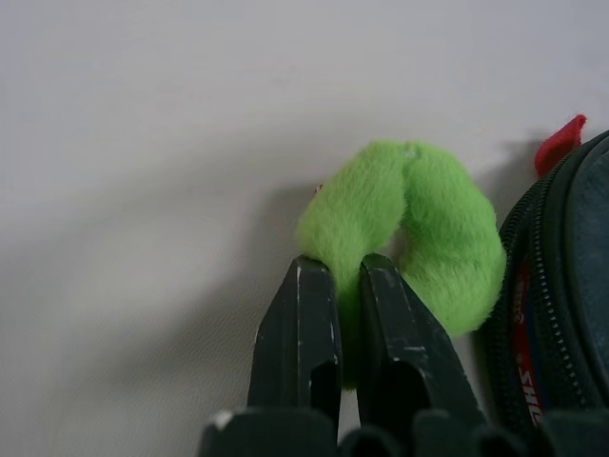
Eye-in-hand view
Is the spot at (604,217) more distant from the camera than 140 millimetres? Answer yes or no.
Answer: no
Checking: how far is the fuzzy green pull tag seen at (409,228) from my camera right now? Use mm. Roughly is fine.
Answer: 97 millimetres
distance from camera to the spot at (147,236)? Use mm. Roughly is fine.
Answer: 110 millimetres
Estimate, in the real 3D scene, the distance from the fuzzy green pull tag seen at (409,228) to the spot at (597,282). Use mm. Roughly is fine.
Answer: 50 millimetres
depth of the spot at (347,240)
Use mm. Roughly is fine.
Answer: 82 millimetres
For this image, determine the depth of the spot at (436,324). Use mm. Roughly is fine.
Answer: 67 millimetres
What is the Euclidean distance between the spot at (513,409) and the spot at (147,236)? Use mm. Roughly is fine.
Answer: 112 millimetres
camera to the spot at (597,282) distance pls
Use mm. Roughly is fine.
Answer: 95 millimetres
